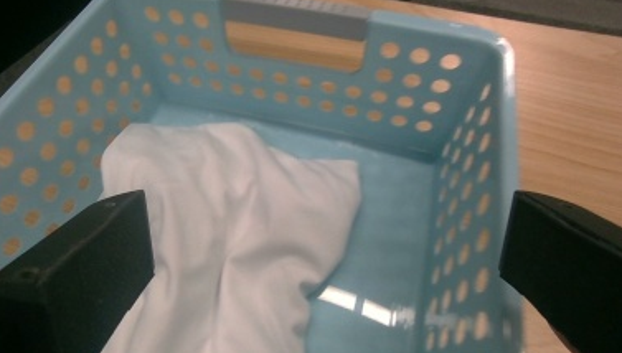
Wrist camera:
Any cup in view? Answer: Nope.
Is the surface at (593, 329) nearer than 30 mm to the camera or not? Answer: Nope.
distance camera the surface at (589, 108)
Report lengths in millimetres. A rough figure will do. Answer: About 254 mm.
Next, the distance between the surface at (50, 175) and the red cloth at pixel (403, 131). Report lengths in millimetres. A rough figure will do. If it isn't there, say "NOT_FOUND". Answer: NOT_FOUND
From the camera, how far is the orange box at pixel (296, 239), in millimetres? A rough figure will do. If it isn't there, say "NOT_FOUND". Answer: NOT_FOUND
